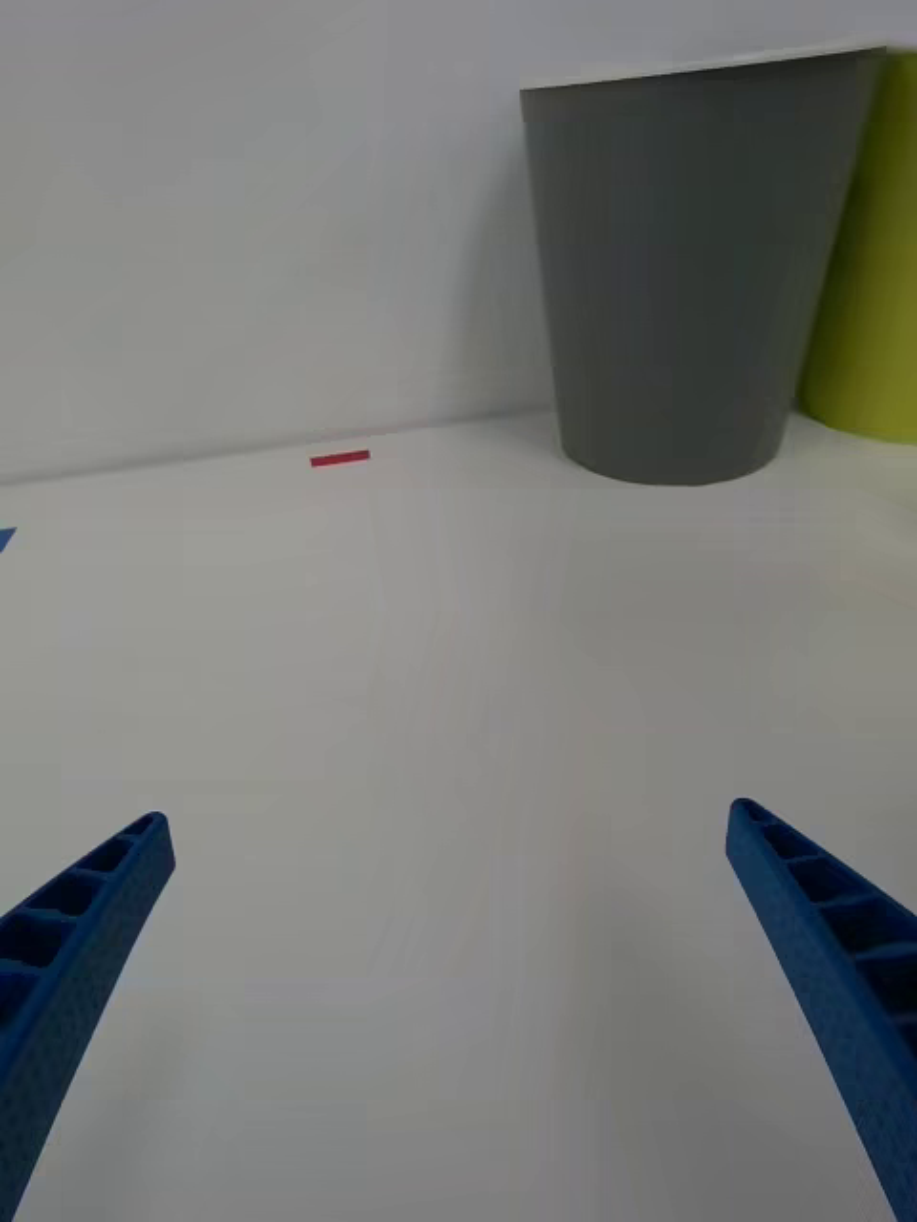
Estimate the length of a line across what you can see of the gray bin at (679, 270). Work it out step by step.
Real size ≈ 23.9 cm
Edge pixels: (702, 63), (748, 473)
Size in the image = √((748 - 702)² + (473 - 63)²) = 413 px
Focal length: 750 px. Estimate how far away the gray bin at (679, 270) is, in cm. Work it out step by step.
Distance from the camera = focal length × real size / size in the image = 750 × 23.9 / 413 = 43.4 cm
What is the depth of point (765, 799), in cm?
28.3
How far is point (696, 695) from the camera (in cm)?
33.3
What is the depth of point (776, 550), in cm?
42.9
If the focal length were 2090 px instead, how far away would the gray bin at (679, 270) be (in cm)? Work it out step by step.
Distance from the camera = focal length × real size / size in the image = 2090 × 23.9 / 413 = 120.9 cm
